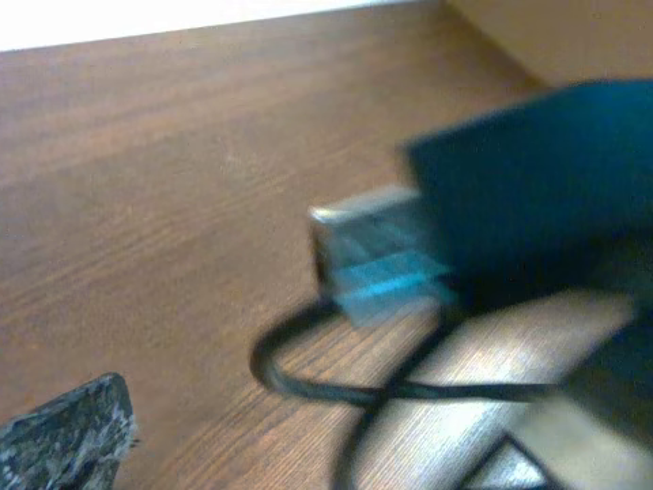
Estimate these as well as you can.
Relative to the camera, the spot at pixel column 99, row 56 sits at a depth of 17.9 inches.
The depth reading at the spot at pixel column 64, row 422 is 2.9 inches.
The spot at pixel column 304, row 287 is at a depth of 15.1 inches.
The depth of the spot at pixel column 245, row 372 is 12.8 inches.
